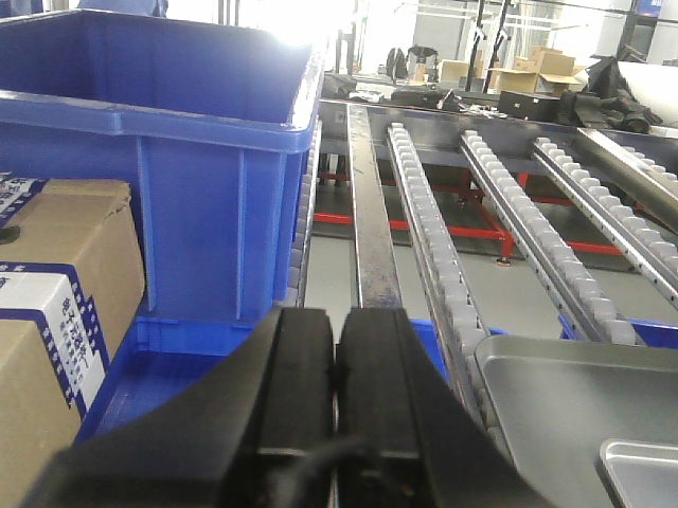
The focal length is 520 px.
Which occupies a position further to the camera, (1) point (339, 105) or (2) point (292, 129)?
(1) point (339, 105)

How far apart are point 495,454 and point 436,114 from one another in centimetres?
103.1

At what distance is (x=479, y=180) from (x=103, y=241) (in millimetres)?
694

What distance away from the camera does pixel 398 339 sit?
0.330 feet

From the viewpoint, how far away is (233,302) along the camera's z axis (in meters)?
0.397

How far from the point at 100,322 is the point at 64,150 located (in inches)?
4.51

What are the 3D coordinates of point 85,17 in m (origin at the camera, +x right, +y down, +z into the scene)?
(-0.324, -0.284, 0.709)

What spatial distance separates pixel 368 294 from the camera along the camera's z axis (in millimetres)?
471

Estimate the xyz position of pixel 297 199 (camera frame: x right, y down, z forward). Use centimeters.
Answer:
(-2.4, -2.4, 41.2)

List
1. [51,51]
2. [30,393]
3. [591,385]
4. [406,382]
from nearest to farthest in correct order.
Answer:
1. [406,382]
2. [30,393]
3. [591,385]
4. [51,51]

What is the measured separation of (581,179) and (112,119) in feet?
2.584

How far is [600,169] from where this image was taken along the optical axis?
962 millimetres

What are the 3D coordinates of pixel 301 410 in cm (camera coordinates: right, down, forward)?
(-0.4, 2.8, 8.2)

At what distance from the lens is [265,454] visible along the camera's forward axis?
72 millimetres

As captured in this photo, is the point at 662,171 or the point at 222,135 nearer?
the point at 222,135

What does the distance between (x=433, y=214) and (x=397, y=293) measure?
25.0 centimetres

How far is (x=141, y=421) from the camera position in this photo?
69 mm

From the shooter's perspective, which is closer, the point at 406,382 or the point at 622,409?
the point at 406,382

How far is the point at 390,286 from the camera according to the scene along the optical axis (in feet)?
1.596

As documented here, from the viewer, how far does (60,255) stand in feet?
0.932

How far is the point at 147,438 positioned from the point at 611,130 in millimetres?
1219

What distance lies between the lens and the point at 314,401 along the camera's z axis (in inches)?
3.31

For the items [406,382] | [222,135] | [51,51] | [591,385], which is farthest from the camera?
[51,51]
